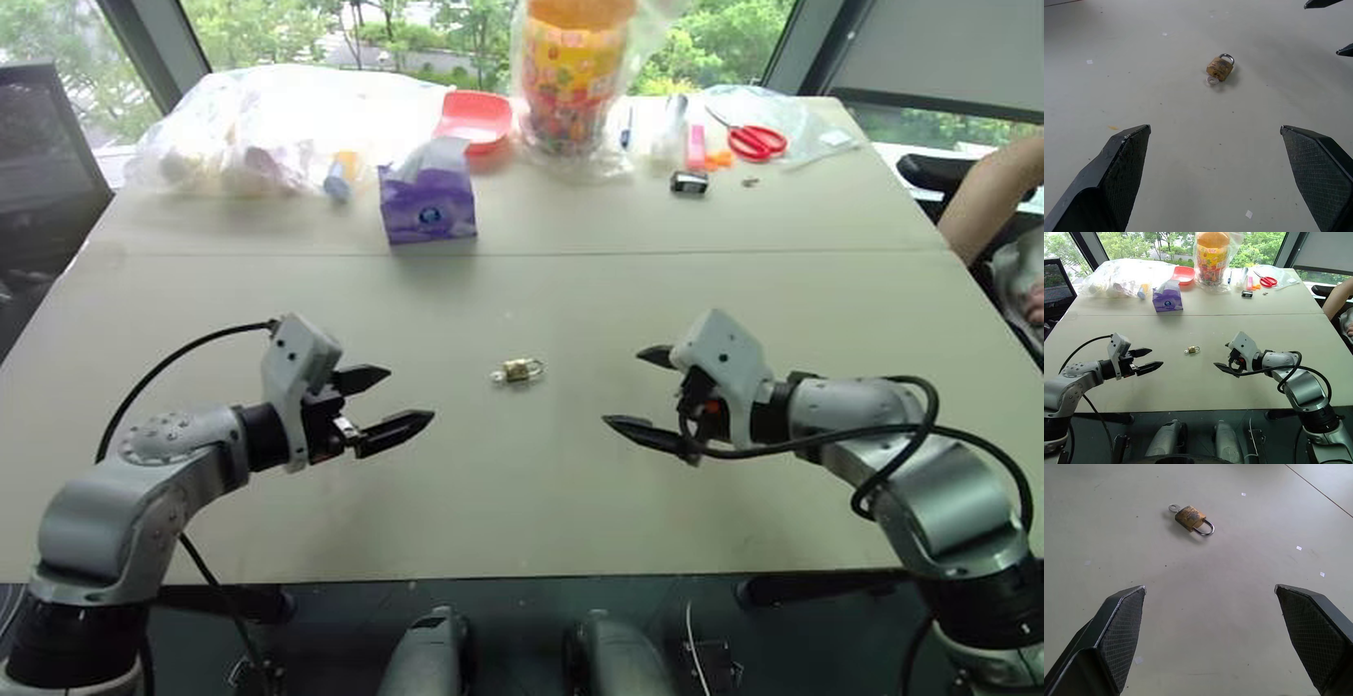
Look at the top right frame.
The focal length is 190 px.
<question>Which sits further from the lens, pixel (1237, 169) or the padlock located at (1220, 68)? Answer in a sentence.</question>
<answer>The padlock located at (1220, 68) is further.</answer>
<question>Which one is farther, camera-wise: pixel (1127, 153) or pixel (1209, 177)? Tell me briefly.</question>
<answer>Looks like pixel (1209, 177).</answer>
<question>How far into the scene is pixel (1222, 73), counting from the camera? Tell me briefly.</question>
<answer>Depth: 20.8cm.</answer>
<question>checking depth order, pixel (1207, 188) or pixel (1227, 88) nearer the camera? Answer in a sentence.</question>
<answer>I'd say pixel (1207, 188).</answer>
